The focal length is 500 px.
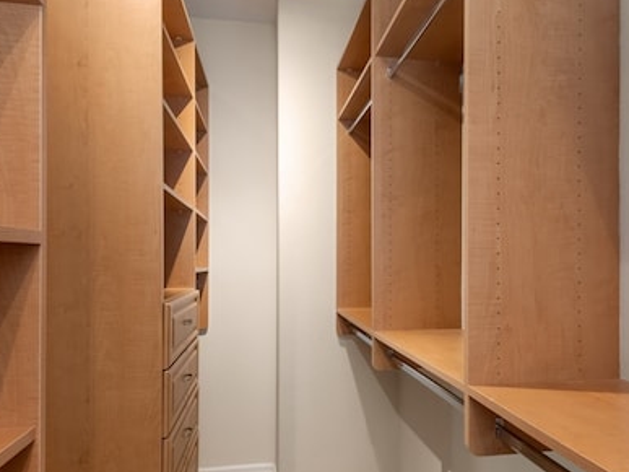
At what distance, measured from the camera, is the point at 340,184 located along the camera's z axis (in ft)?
9.29

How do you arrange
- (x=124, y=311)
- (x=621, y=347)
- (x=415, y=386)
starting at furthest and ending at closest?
(x=415, y=386), (x=124, y=311), (x=621, y=347)

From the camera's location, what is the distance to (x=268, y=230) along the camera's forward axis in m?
3.26

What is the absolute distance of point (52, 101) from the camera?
171 cm

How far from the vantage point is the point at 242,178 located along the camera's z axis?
325cm

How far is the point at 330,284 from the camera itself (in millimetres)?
2845

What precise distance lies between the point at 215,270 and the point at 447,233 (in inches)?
67.0

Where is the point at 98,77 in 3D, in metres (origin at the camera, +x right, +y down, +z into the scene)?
(-0.69, -0.51, 1.73)

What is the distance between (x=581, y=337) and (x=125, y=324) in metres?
1.37

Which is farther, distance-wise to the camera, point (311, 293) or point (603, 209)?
point (311, 293)

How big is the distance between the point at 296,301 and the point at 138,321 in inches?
47.8

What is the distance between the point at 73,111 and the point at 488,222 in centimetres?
137

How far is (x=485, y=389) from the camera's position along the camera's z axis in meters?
0.98

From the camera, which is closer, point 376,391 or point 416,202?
point 416,202

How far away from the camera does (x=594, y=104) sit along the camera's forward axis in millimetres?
1046

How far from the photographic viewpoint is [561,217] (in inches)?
40.7

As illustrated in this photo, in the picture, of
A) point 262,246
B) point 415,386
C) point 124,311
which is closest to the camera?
point 124,311

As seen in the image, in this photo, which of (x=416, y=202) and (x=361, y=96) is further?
(x=361, y=96)

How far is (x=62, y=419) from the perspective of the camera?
166cm

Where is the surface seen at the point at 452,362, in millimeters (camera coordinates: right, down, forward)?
(364, 330, 1268)

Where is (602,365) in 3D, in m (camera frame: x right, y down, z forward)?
(0.62, 0.28, 1.01)

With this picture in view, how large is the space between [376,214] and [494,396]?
3.63 ft

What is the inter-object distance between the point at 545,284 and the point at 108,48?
1.54 meters
